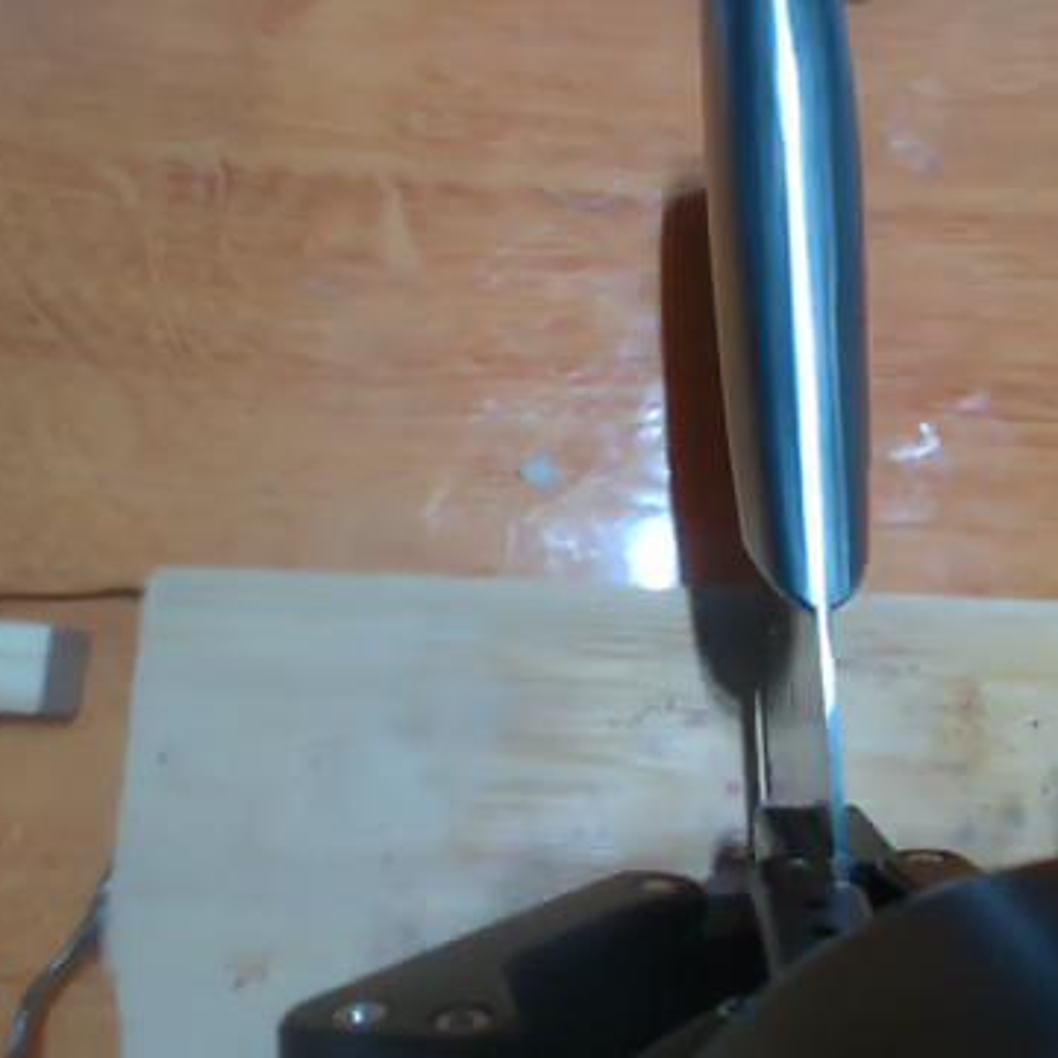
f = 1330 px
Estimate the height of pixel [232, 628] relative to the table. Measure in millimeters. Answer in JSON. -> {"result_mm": 15}
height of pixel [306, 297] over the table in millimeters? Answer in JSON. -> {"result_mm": 0}
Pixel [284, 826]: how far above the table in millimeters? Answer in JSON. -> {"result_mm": 17}
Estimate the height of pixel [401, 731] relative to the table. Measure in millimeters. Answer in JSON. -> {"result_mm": 16}
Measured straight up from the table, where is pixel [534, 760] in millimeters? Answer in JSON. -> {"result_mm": 17}
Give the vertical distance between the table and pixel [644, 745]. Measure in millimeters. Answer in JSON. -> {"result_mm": 16}
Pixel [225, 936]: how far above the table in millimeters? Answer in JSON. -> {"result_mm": 17}
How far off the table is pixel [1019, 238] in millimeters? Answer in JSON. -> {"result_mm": 0}
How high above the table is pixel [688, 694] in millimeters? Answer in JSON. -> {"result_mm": 15}
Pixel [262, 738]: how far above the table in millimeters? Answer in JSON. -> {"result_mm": 16}
